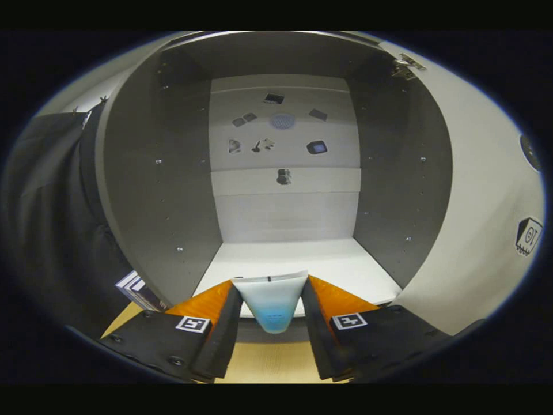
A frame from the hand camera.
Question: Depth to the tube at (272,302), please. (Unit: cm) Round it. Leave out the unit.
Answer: 13

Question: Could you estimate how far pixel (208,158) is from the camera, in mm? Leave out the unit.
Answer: 438

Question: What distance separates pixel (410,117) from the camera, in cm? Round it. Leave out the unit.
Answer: 22

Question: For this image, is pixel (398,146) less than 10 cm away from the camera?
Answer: no

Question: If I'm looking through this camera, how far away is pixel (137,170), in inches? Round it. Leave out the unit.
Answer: 7

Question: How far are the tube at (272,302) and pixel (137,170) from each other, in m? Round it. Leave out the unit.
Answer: 0.22

